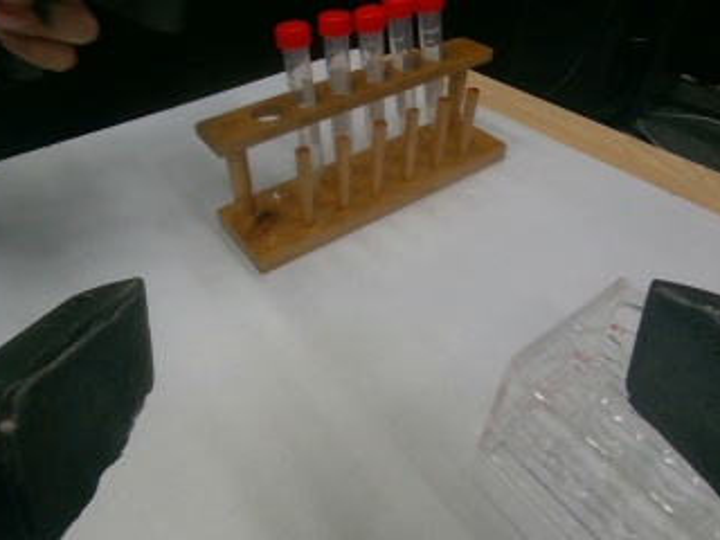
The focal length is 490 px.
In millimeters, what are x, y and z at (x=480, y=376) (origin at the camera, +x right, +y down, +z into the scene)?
(67, 59, 274)

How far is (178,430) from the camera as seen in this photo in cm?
24.7

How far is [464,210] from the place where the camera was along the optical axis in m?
0.379

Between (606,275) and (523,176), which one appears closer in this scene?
(606,275)

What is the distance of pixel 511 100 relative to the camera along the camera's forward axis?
55.0 cm

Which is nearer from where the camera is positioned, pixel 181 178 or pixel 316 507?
pixel 316 507

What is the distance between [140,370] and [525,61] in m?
1.563

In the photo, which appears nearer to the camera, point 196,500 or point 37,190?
point 196,500

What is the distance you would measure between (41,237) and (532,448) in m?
0.358

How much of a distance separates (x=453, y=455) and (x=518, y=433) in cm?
3.4

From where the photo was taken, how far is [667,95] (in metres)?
1.792

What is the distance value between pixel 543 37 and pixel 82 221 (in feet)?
4.542

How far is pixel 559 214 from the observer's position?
14.75 inches

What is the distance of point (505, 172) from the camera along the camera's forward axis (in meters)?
0.415

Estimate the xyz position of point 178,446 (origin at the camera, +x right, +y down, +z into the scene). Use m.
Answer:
(-0.091, 0.089, 0.241)

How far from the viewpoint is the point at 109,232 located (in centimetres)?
35.8

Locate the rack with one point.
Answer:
(358, 169)

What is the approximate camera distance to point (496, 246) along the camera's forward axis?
1.149ft
